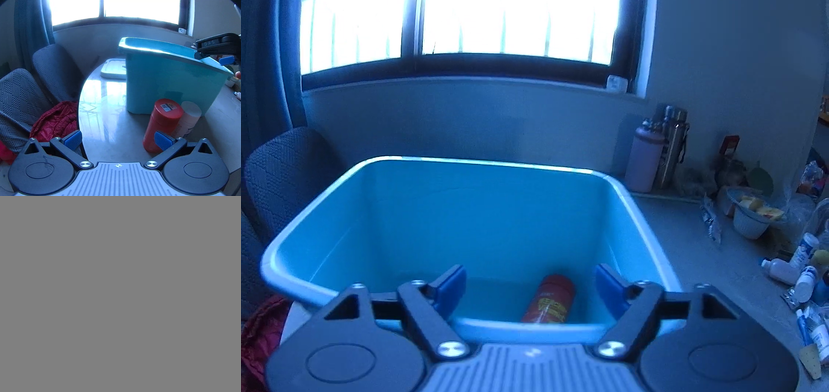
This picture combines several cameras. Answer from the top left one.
Operator: Between the bench at (108, 120) and the surface at (176, 89), which is further from where the shot was taken?
Robot: bench at (108, 120)
Operator: Distance from camera: which is greater, the surface at (197, 85) or the upright red canister at (162, 122)?
Robot: surface at (197, 85)
Operator: Please give distance of the bench at (108, 120) from the upright red canister at (162, 122). Report lengths in mm. Number only.
Robot: 159
Operator: Identify the one closer to the camera: the surface at (168, 53) or the surface at (94, 23).
Robot: surface at (168, 53)
Operator: Given 80 millimetres, is the white bottle at (188, 116) nearer the camera than that? Reply YES or NO.
Robot: NO
Operator: What distance separates the surface at (176, 89) from the white bottle at (188, 116) in mm? Number only.
Robot: 78
Operator: Can you tell how far the surface at (135, 70) is from the camera in mm? Number only.
Robot: 221
